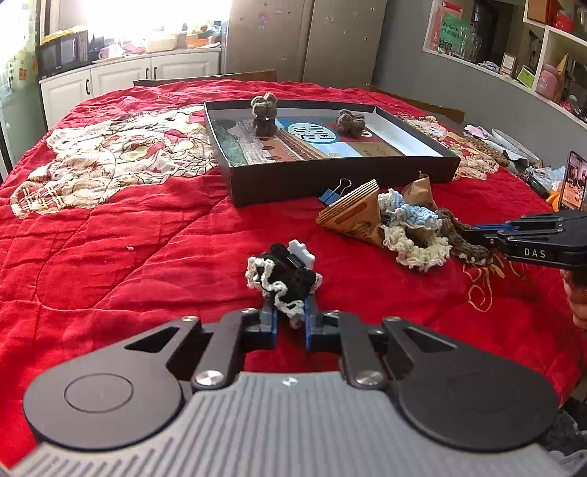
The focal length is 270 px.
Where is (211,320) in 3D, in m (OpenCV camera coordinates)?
(-0.048, 0.052, 0.154)

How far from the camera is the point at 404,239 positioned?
19.9 cm

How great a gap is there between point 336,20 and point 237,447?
170.7 centimetres

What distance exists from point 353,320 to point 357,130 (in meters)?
0.353

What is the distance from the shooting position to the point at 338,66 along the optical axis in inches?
54.29

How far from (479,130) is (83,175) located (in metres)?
1.035

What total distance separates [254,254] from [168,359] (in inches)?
5.37

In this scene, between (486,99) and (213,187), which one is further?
(486,99)

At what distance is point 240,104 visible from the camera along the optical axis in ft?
1.235

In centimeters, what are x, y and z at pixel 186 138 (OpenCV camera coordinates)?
(-14.3, -12.9, 33.8)

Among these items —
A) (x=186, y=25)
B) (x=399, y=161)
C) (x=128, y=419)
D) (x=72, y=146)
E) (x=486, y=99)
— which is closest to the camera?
(x=128, y=419)

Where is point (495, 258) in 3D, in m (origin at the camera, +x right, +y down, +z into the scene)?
(0.213, 0.026, 0.225)

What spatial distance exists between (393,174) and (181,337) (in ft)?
0.915

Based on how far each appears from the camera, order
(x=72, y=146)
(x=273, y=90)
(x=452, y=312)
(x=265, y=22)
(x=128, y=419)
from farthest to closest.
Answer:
(x=265, y=22)
(x=273, y=90)
(x=72, y=146)
(x=452, y=312)
(x=128, y=419)

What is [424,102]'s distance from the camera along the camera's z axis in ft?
3.005

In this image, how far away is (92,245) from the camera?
0.591 ft

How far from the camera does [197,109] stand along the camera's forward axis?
437mm

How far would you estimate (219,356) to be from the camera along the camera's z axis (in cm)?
7.0

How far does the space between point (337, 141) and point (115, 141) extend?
32.7 cm

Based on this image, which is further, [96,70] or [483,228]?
[96,70]

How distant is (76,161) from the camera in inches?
10.57

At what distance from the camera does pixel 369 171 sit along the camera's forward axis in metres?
0.272
